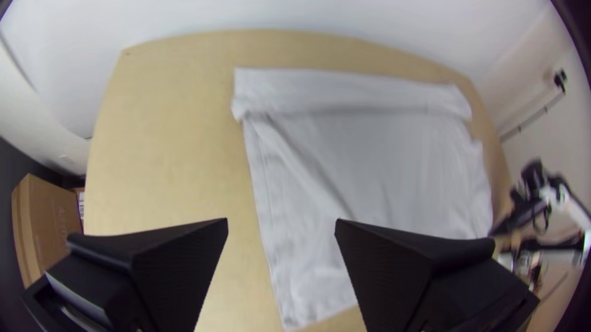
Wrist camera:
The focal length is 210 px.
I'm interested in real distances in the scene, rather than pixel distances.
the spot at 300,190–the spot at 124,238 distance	254 mm
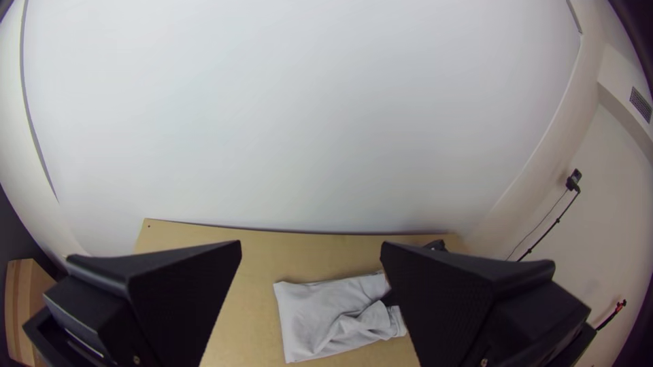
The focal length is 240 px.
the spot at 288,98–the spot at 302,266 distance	424 mm
